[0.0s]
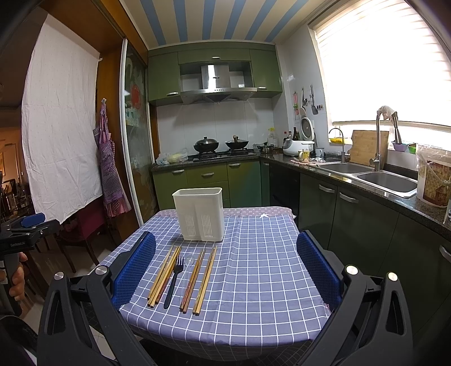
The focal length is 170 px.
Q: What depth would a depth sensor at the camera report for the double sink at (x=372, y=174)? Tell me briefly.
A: Roughly 76 cm from the viewpoint.
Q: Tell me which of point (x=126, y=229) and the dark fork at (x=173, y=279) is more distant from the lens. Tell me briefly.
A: It's point (x=126, y=229).
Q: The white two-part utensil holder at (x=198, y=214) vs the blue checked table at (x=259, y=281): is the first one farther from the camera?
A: yep
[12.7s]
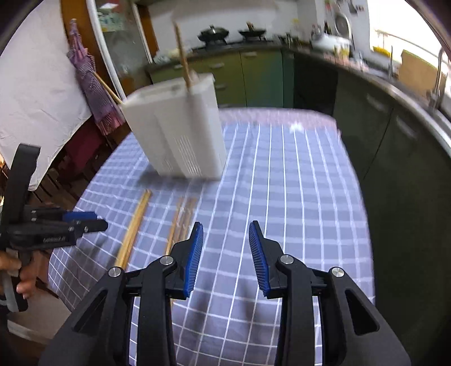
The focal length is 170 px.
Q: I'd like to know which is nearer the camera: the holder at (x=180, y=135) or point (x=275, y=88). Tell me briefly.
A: The holder at (x=180, y=135) is nearer.
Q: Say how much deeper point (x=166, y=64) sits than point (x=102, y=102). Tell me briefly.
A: 36 cm behind.
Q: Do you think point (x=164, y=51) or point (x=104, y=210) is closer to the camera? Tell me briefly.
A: Pretty sure it's point (x=104, y=210).
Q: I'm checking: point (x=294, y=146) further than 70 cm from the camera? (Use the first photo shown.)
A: yep
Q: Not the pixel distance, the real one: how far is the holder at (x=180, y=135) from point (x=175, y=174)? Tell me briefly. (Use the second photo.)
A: The distance is about 10 cm.
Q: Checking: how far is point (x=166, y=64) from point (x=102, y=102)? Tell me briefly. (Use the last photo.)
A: Estimated: 73 cm.
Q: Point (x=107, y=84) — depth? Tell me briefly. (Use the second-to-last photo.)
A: 113 cm.
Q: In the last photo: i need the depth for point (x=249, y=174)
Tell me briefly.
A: Depth: 29 cm.
